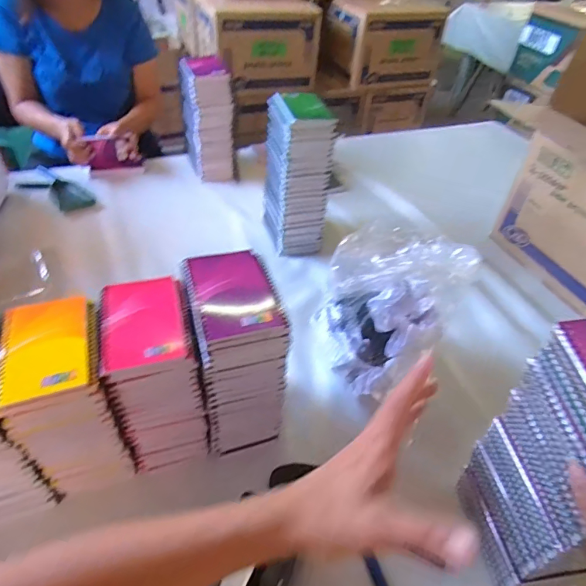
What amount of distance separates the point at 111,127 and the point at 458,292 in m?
0.899

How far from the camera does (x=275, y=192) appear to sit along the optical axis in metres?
0.860

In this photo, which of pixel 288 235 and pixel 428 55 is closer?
pixel 288 235

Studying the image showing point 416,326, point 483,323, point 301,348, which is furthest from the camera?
point 483,323

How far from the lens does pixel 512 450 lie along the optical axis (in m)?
0.443

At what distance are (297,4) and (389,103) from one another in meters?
0.539

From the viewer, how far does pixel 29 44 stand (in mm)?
1062

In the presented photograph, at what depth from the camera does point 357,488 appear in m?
0.270

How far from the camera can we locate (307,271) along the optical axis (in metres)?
0.888

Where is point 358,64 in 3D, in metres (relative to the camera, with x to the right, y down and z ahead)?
(0.253, -0.877, 1.709)

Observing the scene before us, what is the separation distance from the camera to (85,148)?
3.349ft

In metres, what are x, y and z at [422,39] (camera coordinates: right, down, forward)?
(0.498, -0.976, 1.712)

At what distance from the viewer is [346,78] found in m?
1.855

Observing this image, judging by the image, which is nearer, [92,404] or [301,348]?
[92,404]

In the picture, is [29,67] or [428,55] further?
[428,55]

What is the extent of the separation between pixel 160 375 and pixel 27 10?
101.4cm

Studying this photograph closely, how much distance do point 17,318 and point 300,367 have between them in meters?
0.398

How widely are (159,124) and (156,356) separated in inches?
69.86

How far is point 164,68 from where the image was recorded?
132.8 cm

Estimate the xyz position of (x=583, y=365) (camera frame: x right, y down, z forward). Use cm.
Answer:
(20.5, 5.2, 31.4)

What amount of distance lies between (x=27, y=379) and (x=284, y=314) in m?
0.254

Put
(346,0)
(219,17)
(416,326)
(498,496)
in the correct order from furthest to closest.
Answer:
(346,0) > (219,17) > (416,326) > (498,496)

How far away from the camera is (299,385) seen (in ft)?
2.293
